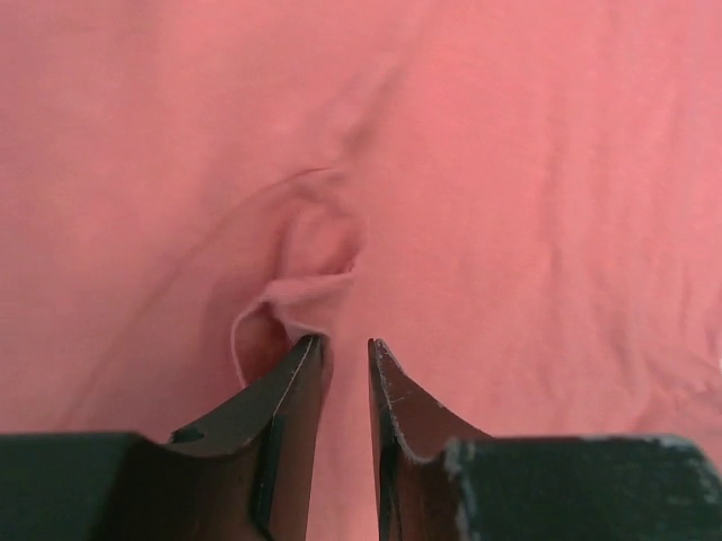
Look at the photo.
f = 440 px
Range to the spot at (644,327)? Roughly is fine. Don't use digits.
twenty-three centimetres

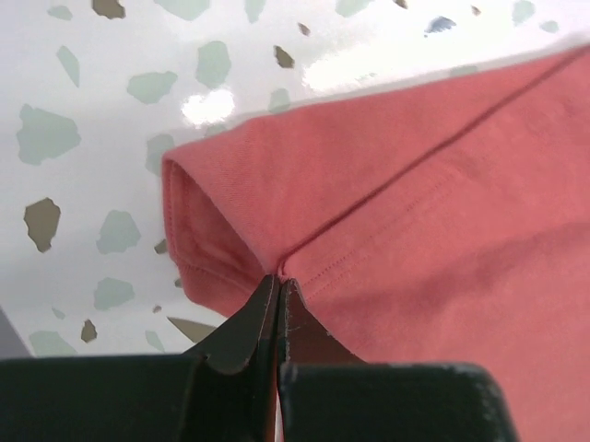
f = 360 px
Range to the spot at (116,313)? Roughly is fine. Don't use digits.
eighteen centimetres

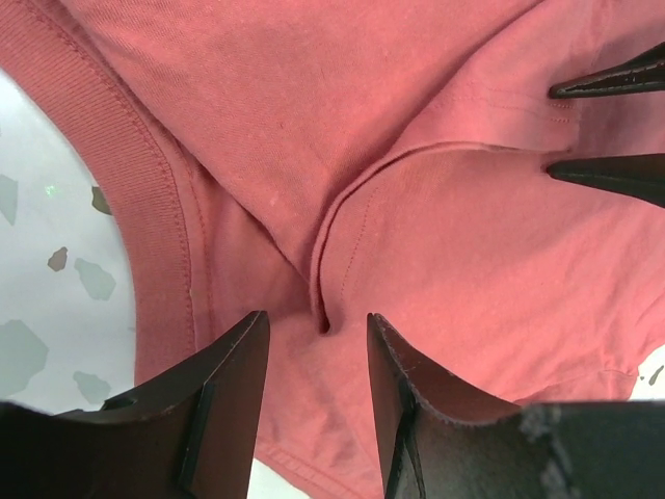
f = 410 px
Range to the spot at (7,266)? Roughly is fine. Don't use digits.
thirteen centimetres

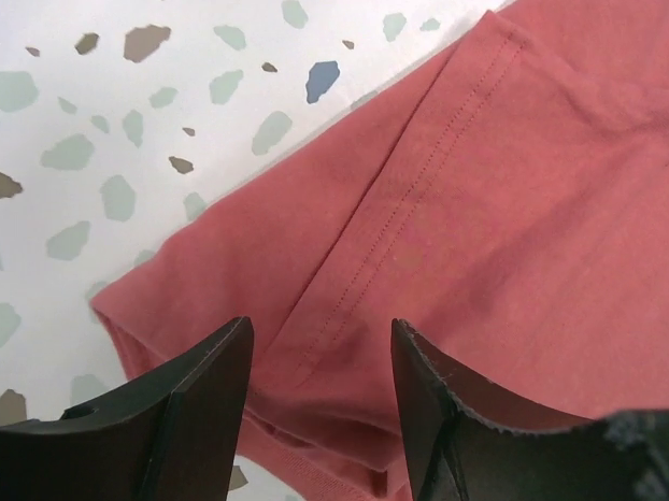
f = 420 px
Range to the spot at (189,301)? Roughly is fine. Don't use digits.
seventeen centimetres

